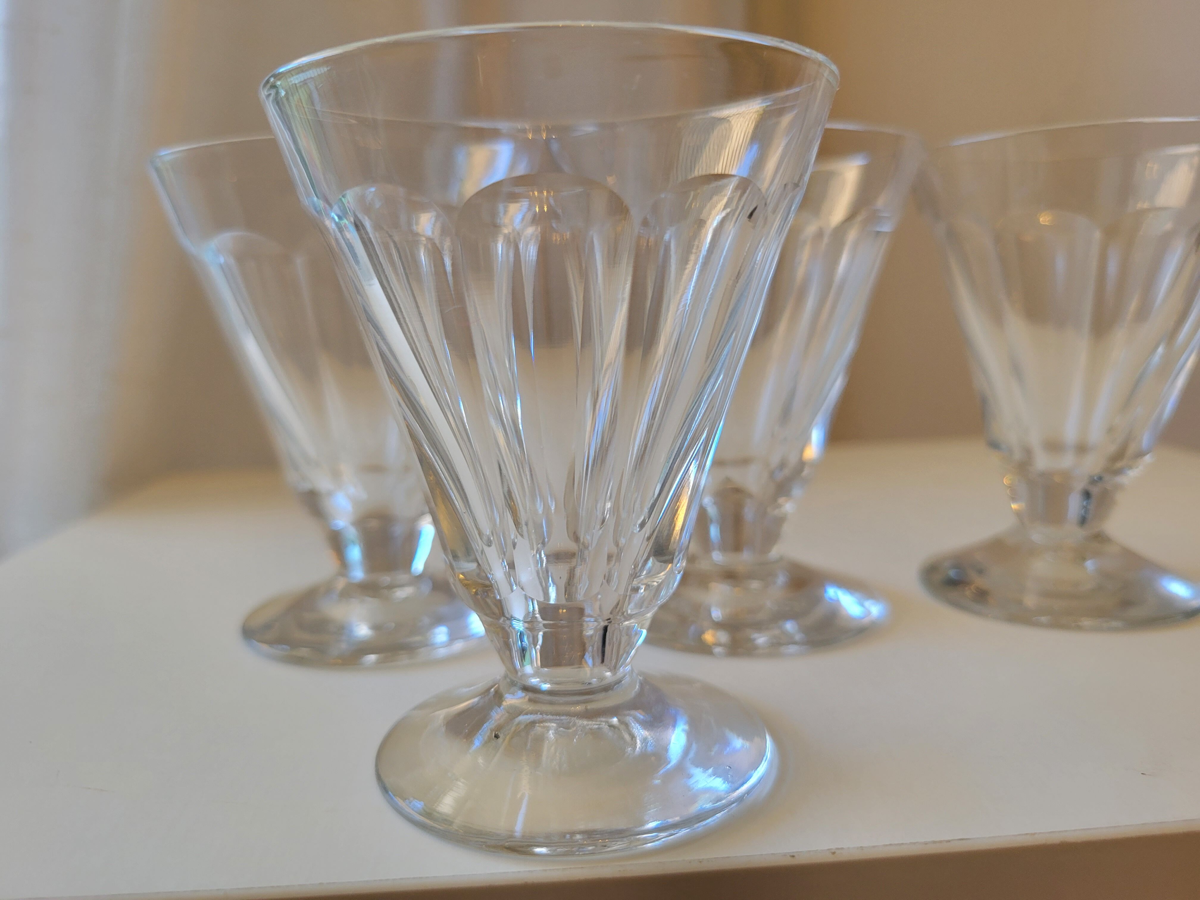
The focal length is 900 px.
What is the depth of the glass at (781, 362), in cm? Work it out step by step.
Edge pixels: (919, 138), (738, 654)
True span ~ 12.0 cm
Apparent span = sqrt((919 - 738)**2 + (654 - 138)**2) = 547 px
Depth = focal length * true span / apparent span = 900 * 12.0 / 547 = 19.7 cm
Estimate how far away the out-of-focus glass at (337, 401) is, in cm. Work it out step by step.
Edge pixels: (169, 148), (376, 663)
True span ~ 12.1 cm
Apparent span = sqrt((376 - 169)**2 + (663 - 148)**2) = 555 px
Depth = focal length * true span / apparent span = 900 * 12.1 / 555 = 19.6 cm
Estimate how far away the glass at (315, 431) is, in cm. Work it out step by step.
Edge pixels: (169, 149), (375, 664)
True span ~ 12.1 cm
Apparent span = sqrt((375 - 169)**2 + (664 - 149)**2) = 555 px
Depth = focal length * true span / apparent span = 900 * 12.1 / 555 = 19.6 cm
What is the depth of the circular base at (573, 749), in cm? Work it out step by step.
Edge pixels: (375, 772), (771, 757)
True span ~ 6.4 cm
Apparent span = sqrt((771 - 375)**2 + (772 - 757)**2) = 396 px
Depth = focal length * true span / apparent span = 900 * 6.4 / 396 = 14.5 cm
